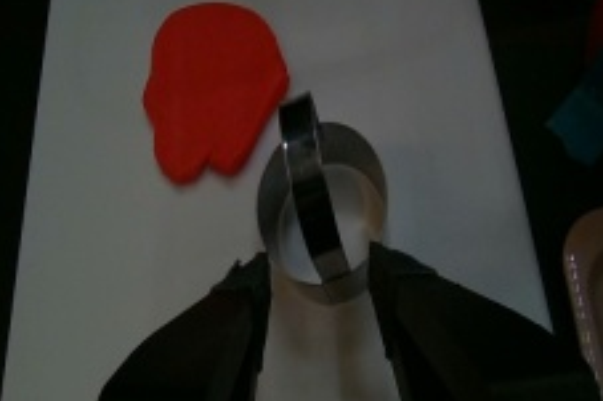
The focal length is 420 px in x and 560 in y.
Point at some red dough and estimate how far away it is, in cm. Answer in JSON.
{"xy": [219, 91], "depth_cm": 22.9}
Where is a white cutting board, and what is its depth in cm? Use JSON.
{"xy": [70, 346], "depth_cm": 21.9}
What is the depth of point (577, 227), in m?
0.17
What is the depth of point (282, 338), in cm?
19.9
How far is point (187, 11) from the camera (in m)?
0.25
